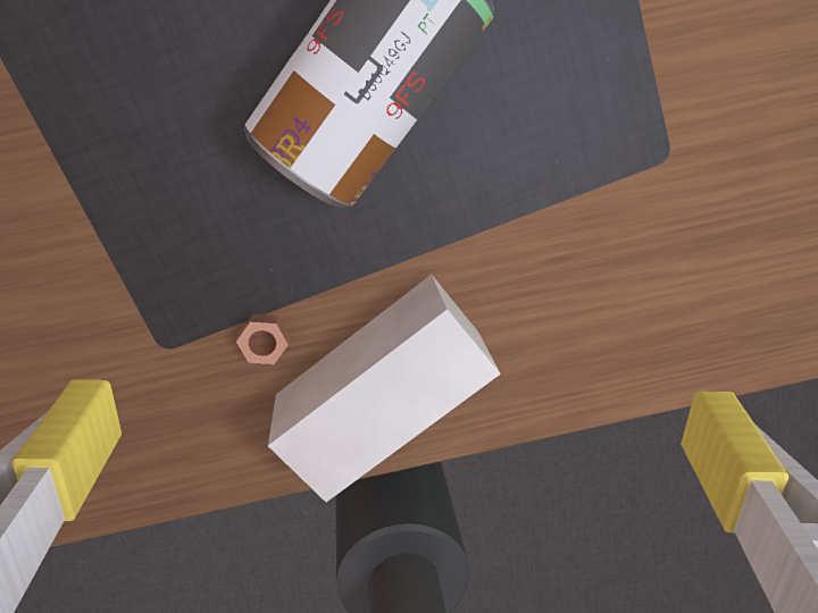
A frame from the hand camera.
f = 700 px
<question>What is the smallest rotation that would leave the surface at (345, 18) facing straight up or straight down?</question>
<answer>43°.</answer>
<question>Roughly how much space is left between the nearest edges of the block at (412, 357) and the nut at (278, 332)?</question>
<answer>20 mm.</answer>
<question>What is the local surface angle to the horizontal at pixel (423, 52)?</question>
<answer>24°.</answer>
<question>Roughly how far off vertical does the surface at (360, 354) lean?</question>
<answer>0°.</answer>
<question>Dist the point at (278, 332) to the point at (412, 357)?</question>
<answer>87 mm.</answer>
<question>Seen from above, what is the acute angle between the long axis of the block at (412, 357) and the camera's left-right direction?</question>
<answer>38°.</answer>
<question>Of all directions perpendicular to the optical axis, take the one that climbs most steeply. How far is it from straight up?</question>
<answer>69°.</answer>
